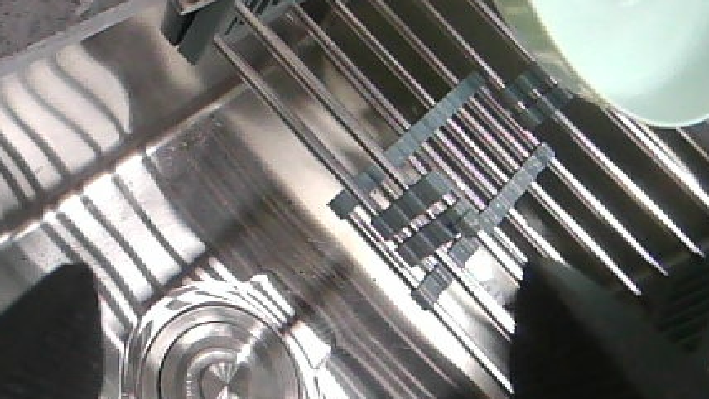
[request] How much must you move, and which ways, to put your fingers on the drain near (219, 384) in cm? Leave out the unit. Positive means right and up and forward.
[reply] [-5.8, -29.2, 33.4]
